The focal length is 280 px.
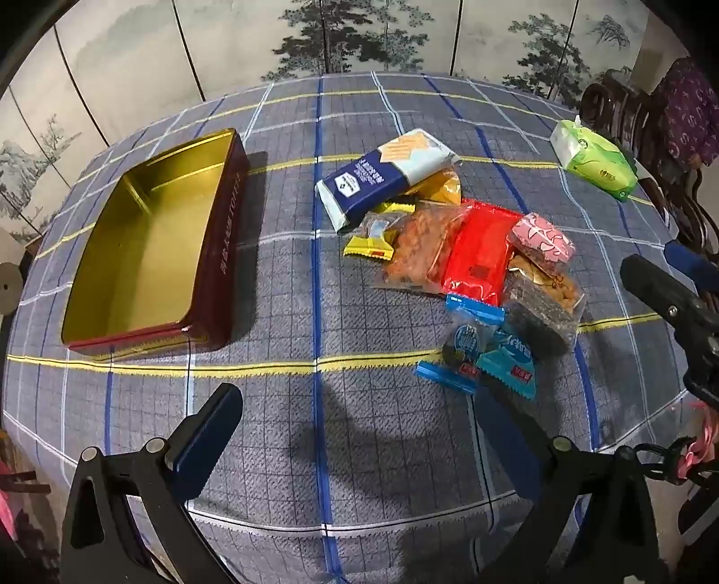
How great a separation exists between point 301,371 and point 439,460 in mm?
106

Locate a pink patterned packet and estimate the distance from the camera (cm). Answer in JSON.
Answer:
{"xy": [541, 240], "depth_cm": 16.9}

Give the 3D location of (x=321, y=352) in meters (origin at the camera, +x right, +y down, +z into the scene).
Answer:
(-0.025, 0.031, 0.181)

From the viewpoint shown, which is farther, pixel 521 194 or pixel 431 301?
pixel 521 194

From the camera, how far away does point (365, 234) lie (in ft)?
0.661

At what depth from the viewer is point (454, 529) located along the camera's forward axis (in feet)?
0.403

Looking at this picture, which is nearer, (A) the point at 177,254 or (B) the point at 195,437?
(B) the point at 195,437

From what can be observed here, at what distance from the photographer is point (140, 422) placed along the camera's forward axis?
0.518ft

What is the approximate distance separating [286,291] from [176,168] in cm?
24.5

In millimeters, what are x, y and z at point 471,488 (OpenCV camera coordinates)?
(71, 116, 137)

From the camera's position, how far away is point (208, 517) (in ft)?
0.409

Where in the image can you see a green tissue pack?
(593, 162)

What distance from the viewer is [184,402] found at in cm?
16.7

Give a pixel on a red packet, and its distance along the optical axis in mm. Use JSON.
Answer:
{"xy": [480, 256], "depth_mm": 194}

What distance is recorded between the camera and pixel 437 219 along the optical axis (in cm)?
19.6

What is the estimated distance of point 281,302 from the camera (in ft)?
0.652

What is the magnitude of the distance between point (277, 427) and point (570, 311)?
232mm

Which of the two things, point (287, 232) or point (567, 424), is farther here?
point (287, 232)

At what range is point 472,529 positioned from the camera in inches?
4.78

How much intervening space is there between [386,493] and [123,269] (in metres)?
0.328

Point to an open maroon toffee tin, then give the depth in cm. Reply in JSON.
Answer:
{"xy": [220, 252], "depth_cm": 18.7}

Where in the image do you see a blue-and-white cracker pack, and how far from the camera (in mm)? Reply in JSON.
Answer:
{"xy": [382, 175], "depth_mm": 209}
